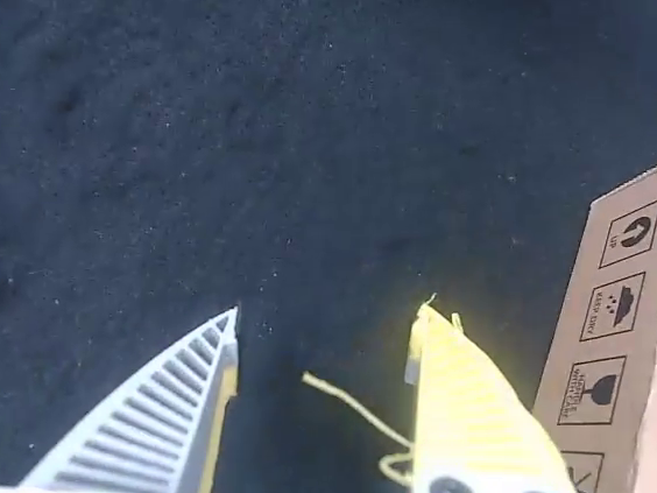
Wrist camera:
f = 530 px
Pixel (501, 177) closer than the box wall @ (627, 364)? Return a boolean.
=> False
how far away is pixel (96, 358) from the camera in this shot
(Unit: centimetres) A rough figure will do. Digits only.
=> 16
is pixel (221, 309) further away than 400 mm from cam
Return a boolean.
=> False
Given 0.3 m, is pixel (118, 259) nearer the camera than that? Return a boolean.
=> True
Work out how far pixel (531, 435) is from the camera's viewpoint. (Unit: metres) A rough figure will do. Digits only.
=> 0.09
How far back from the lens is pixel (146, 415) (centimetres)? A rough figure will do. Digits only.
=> 9
